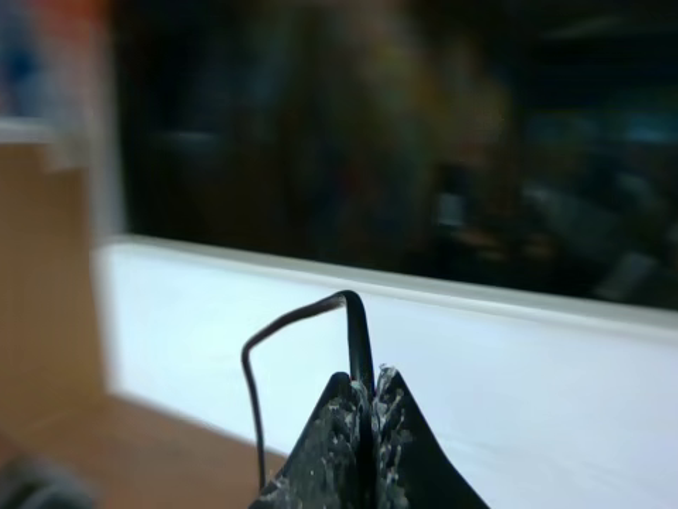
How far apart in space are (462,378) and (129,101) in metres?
0.912

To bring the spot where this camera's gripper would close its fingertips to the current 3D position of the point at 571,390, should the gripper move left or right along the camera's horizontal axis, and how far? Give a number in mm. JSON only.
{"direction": "right", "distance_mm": 315}

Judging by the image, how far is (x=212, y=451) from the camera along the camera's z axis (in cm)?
92.3

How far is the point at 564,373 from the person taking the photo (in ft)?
2.019

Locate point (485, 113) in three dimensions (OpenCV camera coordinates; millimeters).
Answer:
(217, -208, 668)

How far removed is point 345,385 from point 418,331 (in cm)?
65.3

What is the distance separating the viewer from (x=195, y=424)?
1011mm

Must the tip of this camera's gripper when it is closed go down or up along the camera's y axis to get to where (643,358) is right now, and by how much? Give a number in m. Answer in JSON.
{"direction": "down", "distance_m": 0.098}

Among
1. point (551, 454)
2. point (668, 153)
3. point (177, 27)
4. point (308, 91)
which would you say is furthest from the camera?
point (177, 27)

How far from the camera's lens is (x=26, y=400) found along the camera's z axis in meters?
0.967

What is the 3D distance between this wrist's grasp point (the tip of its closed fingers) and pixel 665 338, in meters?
0.615

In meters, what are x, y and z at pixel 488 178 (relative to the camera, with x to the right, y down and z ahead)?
(0.225, -0.113, 0.680)

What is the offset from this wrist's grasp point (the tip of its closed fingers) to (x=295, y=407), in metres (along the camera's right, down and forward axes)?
(-0.084, 0.257, 0.779)

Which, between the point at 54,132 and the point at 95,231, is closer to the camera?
the point at 54,132

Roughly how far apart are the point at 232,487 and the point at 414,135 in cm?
68.7

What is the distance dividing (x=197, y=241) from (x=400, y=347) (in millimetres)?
513

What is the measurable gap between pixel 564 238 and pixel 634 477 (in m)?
0.329

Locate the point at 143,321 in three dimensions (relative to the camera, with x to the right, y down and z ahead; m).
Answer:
(-0.456, 0.157, 1.088)

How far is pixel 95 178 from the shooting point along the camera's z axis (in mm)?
1050

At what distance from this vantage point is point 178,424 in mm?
1012

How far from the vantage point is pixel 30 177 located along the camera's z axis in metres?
0.928

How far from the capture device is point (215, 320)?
3.144 feet

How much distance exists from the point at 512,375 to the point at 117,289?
914 millimetres

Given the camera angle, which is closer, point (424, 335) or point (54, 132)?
point (424, 335)

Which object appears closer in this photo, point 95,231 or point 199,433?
point 199,433

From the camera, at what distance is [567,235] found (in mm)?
639

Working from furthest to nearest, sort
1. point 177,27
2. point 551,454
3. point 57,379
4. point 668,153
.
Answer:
point 57,379 > point 177,27 > point 551,454 > point 668,153
